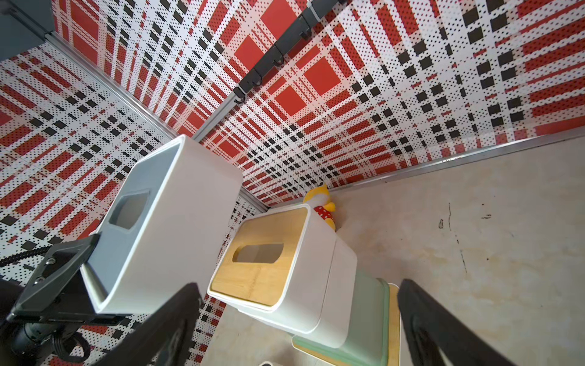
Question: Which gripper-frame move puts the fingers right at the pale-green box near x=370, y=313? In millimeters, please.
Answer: 109 right, 209 down and 125 forward

